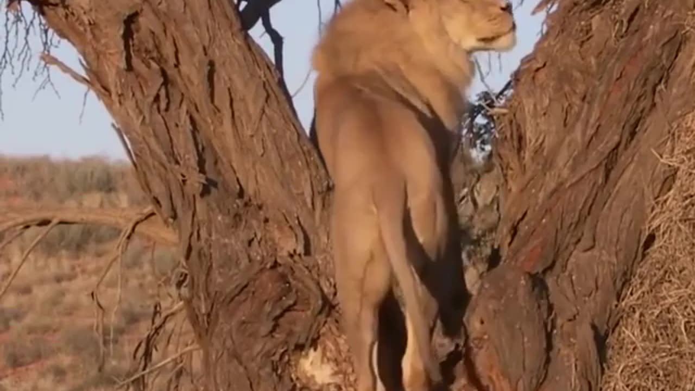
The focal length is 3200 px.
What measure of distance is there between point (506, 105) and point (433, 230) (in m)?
1.56

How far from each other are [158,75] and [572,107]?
165cm

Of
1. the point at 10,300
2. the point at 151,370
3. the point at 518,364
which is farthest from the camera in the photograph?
the point at 10,300

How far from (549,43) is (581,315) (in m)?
1.49

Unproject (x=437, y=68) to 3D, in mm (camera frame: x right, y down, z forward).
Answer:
(331, -470, 11812)

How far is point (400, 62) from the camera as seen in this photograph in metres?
11.7

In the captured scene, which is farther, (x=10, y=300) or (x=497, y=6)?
(x=10, y=300)

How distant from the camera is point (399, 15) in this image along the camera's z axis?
11.9 metres

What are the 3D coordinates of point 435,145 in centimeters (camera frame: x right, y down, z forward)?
(30, -17, 1103)

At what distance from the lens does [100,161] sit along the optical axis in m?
53.5

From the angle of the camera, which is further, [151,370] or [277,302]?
[151,370]

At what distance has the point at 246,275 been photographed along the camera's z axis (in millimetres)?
10039

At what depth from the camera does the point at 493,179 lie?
42.7ft

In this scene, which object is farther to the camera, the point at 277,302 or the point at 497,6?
the point at 497,6

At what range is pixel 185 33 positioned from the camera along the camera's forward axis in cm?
1048

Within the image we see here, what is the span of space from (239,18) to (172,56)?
0.36m

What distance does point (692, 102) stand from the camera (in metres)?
11.0

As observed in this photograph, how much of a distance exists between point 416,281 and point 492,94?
252cm

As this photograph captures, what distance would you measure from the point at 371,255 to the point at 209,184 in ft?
1.86

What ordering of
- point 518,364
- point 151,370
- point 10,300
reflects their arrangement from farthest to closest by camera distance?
point 10,300
point 151,370
point 518,364

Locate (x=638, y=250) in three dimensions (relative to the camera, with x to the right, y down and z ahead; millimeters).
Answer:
(1010, 189, 11102)

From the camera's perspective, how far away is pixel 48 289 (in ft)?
123

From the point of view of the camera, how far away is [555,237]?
1046cm
